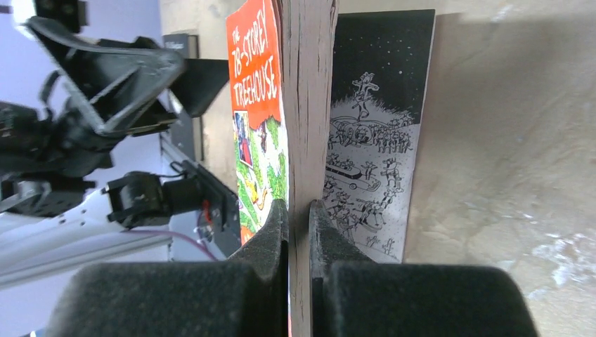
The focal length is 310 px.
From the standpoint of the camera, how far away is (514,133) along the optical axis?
165 mm

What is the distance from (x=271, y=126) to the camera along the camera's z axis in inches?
5.68

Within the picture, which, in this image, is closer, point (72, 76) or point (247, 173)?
point (247, 173)

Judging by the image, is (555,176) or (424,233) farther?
(424,233)

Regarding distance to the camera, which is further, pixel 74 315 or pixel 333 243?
pixel 333 243

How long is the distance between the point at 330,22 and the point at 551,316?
0.633 feet

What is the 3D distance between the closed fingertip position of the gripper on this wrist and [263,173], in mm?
29

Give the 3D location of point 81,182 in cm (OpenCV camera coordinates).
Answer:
(-25.2, 1.0, 34.2)

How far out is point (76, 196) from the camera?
13.41 inches

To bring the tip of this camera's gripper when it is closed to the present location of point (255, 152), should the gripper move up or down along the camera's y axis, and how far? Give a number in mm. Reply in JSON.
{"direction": "up", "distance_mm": 27}

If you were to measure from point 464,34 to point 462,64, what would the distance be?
17mm

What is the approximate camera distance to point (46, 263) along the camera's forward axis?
69.6cm

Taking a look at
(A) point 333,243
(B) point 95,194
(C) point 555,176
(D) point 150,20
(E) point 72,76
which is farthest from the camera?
(D) point 150,20

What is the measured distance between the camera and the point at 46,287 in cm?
74.7

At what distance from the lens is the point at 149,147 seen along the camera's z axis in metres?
0.78

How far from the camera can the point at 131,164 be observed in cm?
76.1

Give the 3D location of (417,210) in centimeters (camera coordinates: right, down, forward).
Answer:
(8.3, 2.7, 22.2)

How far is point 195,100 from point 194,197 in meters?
0.28

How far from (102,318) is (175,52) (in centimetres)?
22.7

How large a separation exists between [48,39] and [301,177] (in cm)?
23.8

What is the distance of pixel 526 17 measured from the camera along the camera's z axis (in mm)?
152

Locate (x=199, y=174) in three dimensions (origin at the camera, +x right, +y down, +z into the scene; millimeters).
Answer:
(-192, 1, 563)

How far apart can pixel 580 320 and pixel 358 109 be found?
7.34 inches

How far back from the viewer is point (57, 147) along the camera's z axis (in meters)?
0.29

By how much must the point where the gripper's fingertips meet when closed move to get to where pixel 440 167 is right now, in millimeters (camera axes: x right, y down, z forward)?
(92, -19, 52)

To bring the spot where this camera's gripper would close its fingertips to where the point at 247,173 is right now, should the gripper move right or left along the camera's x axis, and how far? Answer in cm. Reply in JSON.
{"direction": "left", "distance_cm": 3.3}

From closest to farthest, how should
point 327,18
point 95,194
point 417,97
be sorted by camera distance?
point 327,18 < point 417,97 < point 95,194
